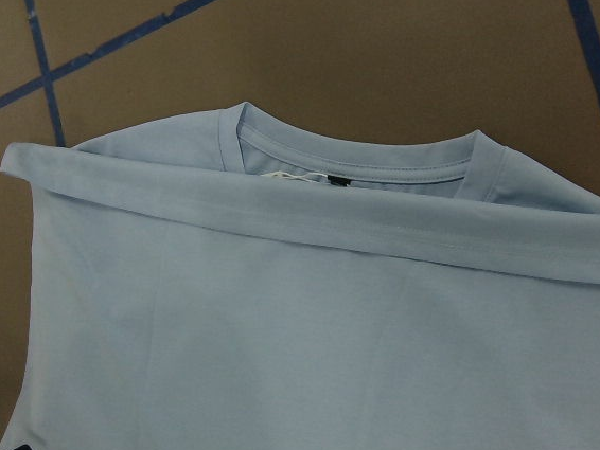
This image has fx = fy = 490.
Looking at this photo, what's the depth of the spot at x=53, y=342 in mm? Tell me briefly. Its depth is about 416 millimetres.
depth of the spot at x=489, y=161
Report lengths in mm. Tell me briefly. The camera is 289 millimetres from the spot at x=489, y=161.
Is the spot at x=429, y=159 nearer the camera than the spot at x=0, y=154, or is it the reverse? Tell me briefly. It looks like the spot at x=429, y=159 is nearer.
